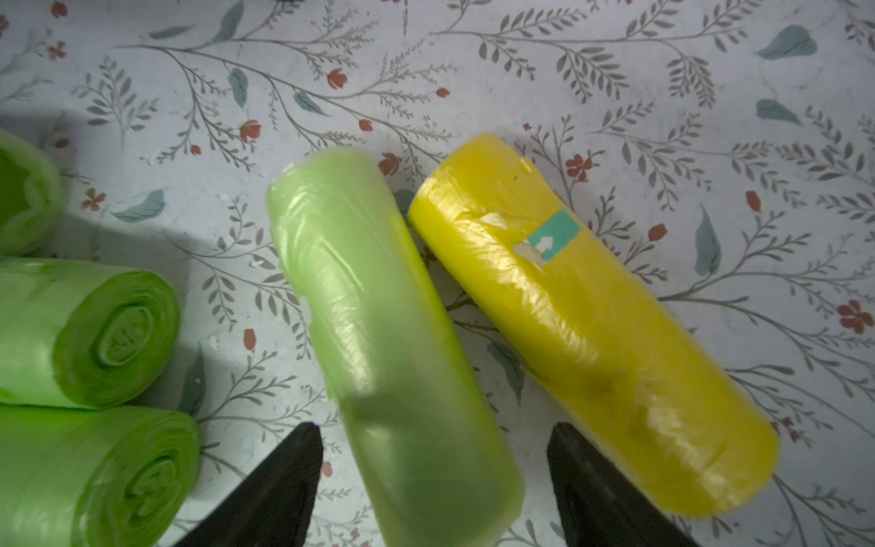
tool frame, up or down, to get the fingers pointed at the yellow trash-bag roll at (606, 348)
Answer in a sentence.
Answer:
In the gripper's own frame, pointing straight at the yellow trash-bag roll at (606, 348) requires the gripper to move up.
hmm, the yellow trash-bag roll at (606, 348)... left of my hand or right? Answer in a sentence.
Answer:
With the gripper as reference, the yellow trash-bag roll at (606, 348) sits to the right.
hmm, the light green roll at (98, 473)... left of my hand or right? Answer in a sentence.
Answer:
With the gripper as reference, the light green roll at (98, 473) sits to the left.
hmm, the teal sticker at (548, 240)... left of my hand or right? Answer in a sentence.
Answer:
With the gripper as reference, the teal sticker at (548, 240) sits to the right.
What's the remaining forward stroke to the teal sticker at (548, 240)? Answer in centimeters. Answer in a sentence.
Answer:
Ignoring sideways offset, the teal sticker at (548, 240) is ahead of the fingertips along the gripper's axis by 3.5 centimeters.
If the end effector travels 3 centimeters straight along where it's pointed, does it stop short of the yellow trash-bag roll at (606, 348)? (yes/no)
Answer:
No.
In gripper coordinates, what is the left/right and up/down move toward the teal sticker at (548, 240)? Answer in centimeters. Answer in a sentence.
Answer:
In the gripper's own frame, pointing the fingers straight at the teal sticker at (548, 240) calls for a shift of 3.8 centimeters to the right and 4.9 centimeters up.
